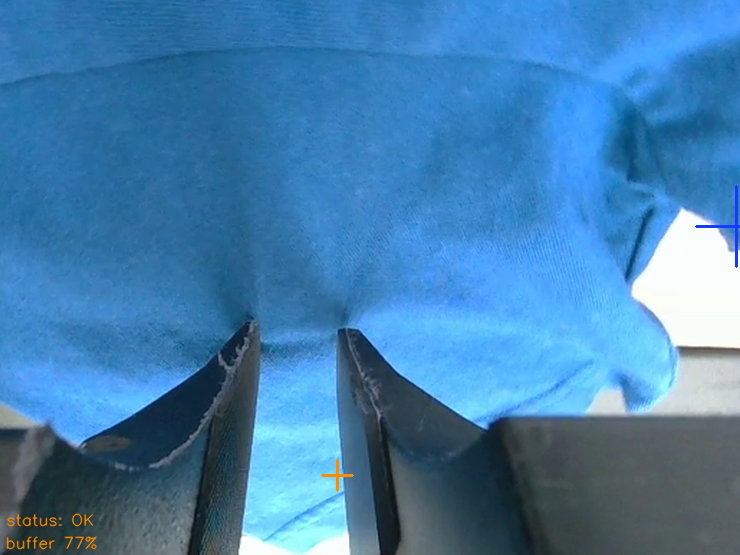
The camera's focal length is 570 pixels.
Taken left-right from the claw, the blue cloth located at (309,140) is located 0.3 cm to the right.
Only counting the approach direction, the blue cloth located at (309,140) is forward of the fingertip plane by 1.6 cm.
